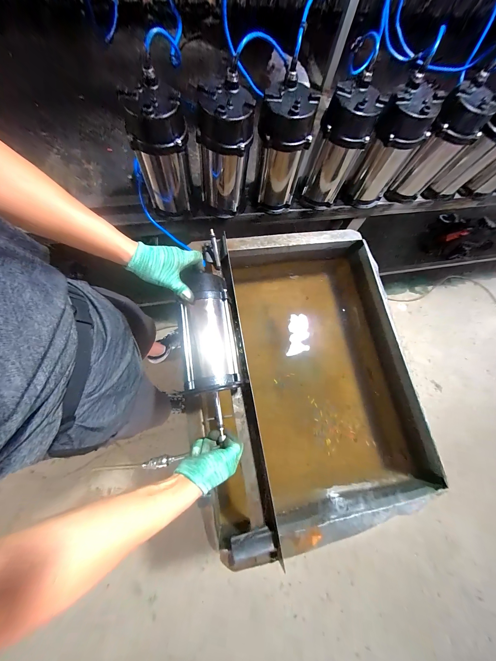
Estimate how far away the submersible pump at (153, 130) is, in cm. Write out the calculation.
Edge pixels: (143, 65), (181, 216)
True size ≈ 37.5 cm
Apparent size = √((181 − 143)² + (216 − 65)²) = 156 px
Focal length ≈ 220 px
Distance = focal length × true size / apparent size = 220 × 37.5 / 156 = 52.9 cm
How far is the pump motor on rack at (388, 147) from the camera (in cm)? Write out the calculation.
Edge pixels: (423, 74), (353, 206)
True size ≈ 41.1 cm
Apparent size = √((423 − 353)² + (206 − 74)²) = 149 px
Distance = focal length × true size / apparent size = 220 × 41.1 / 149 = 60.7 cm
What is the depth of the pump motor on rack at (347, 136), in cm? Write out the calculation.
Edge pixels: (372, 64), (311, 207)
True size ≈ 41.8 cm
Apparent size = √((372 − 311)² + (207 − 64)²) = 155 px
Distance = focal length × true size / apparent size = 220 × 41.8 / 155 = 59.3 cm
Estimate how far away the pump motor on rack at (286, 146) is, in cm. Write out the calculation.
Edge pixels: (297, 62), (267, 211)
True size ≈ 39.4 cm
Apparent size = √((297 − 267)² + (211 − 62)²) = 152 px
Distance = focal length × true size / apparent size = 220 × 39.4 / 152 = 57.0 cm
